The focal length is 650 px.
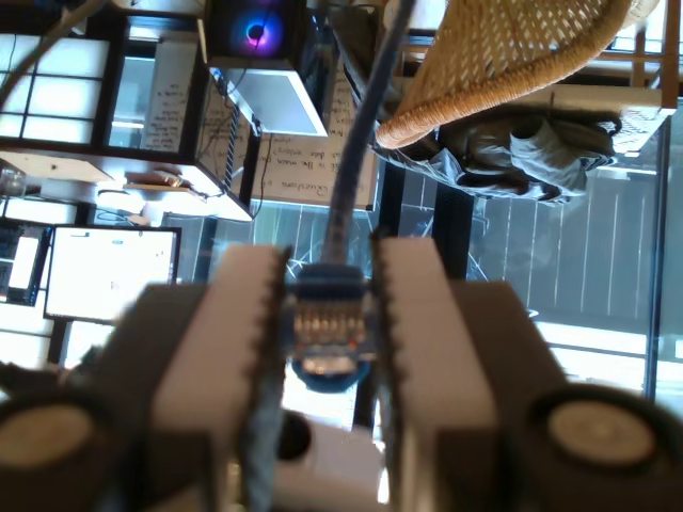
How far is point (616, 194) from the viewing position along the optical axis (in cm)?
306.4

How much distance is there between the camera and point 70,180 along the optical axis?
1952 mm

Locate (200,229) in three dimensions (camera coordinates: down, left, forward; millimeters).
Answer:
(-128, 582, 2728)

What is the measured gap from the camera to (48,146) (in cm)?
168.0

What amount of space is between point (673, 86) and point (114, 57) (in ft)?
6.160

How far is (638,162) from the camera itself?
3.061 metres

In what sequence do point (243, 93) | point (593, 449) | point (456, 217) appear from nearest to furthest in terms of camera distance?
1. point (593, 449)
2. point (243, 93)
3. point (456, 217)

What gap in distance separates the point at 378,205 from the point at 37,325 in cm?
144.3

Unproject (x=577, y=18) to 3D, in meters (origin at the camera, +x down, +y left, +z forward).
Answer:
(-0.417, -0.412, 1.129)

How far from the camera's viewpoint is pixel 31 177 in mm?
1987

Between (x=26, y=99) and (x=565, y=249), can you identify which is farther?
(x=565, y=249)

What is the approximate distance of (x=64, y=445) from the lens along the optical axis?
6.1cm

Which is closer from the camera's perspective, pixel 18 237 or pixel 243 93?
pixel 243 93

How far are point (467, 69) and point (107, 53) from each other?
172.6 centimetres

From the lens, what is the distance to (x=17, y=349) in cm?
241.5

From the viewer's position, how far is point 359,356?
0.097 metres

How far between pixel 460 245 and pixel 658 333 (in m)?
0.985

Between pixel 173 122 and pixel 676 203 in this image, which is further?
pixel 676 203

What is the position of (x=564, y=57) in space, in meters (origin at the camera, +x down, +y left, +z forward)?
(-0.333, -0.368, 1.071)

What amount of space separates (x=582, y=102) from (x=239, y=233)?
1576 millimetres

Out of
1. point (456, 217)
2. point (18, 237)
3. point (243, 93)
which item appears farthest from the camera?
point (456, 217)

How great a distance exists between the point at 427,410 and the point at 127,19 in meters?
2.667

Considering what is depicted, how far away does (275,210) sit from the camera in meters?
2.943
